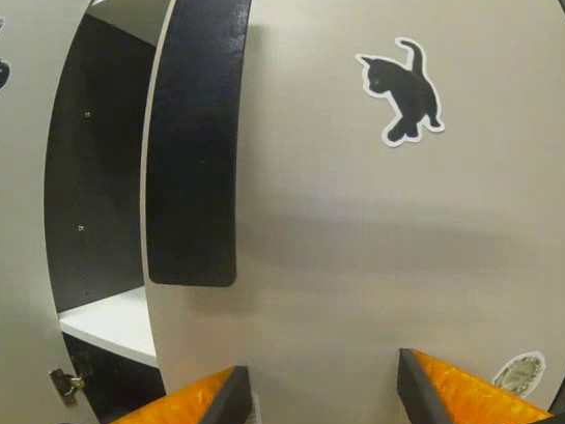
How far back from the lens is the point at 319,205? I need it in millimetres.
160

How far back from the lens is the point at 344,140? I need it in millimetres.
159

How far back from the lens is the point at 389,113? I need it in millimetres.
157

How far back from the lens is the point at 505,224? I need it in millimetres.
153

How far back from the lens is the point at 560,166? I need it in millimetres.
148

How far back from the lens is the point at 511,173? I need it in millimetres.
152

